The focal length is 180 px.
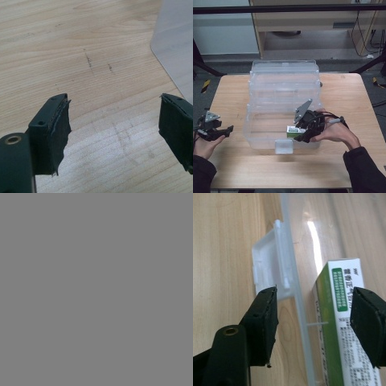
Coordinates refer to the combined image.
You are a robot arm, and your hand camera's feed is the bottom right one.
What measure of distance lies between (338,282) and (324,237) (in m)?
0.14

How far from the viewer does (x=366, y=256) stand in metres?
0.25

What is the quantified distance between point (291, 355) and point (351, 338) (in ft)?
0.36

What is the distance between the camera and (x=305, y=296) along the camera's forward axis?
23.5 cm

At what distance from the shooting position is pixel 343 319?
13.3 centimetres

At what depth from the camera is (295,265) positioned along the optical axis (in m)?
0.14

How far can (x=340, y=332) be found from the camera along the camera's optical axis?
0.13 meters

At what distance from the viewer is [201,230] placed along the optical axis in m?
0.26

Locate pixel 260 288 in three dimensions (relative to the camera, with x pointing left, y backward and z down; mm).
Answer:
(29, -182, 0)

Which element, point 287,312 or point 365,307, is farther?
point 287,312

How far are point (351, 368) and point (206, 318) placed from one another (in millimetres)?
184

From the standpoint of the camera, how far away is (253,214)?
265 mm

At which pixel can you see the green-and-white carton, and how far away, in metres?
[338,326], 0.133 metres

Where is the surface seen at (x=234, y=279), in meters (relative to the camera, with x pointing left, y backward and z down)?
(0.074, -0.241, -0.014)

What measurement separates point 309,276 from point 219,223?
15.2cm

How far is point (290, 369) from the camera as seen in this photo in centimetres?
21.4

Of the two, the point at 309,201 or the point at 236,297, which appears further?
the point at 309,201
